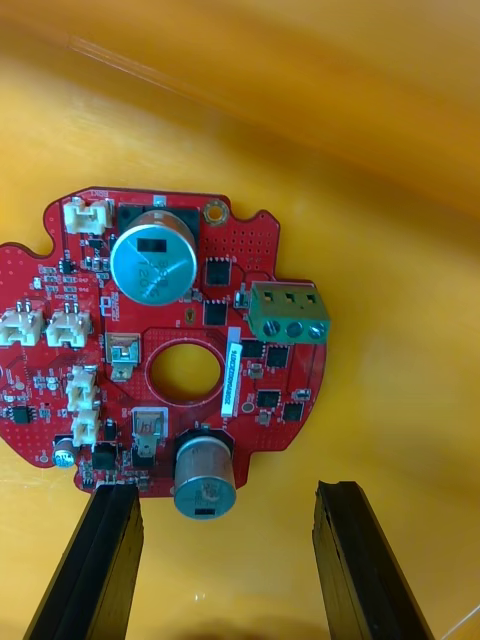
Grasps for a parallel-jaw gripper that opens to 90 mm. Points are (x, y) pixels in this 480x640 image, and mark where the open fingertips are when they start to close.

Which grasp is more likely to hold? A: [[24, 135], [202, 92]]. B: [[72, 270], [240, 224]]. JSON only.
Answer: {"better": "B", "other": "misses"}

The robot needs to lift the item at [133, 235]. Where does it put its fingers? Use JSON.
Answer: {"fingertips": [[84, 245], [226, 262]]}

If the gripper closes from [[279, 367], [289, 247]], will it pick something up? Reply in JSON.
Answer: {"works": true}

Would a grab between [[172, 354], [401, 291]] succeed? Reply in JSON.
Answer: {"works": true}

